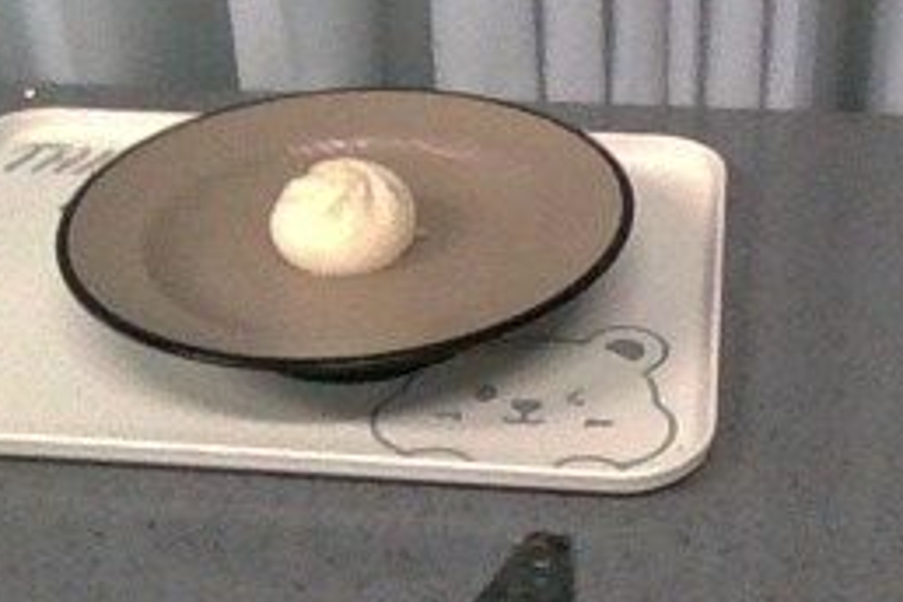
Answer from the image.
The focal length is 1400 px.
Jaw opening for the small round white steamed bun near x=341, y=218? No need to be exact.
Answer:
Around 6 centimetres, I'd say.
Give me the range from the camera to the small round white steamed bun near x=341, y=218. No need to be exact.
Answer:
Maybe 55 centimetres.
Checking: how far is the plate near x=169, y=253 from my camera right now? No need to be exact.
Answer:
That's 55 centimetres.
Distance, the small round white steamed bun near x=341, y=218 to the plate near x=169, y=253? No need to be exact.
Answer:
Looks like 7 centimetres.
